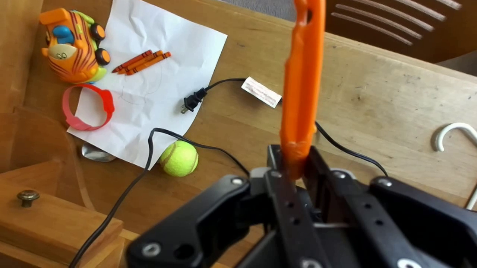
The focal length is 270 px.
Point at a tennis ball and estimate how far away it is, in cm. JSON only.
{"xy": [179, 157], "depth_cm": 44.8}
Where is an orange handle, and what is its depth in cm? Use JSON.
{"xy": [303, 64], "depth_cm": 13.1}
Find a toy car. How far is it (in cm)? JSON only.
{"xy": [75, 34], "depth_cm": 44.8}
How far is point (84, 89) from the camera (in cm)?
50.3
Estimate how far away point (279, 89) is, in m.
0.476
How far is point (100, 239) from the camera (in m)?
0.316
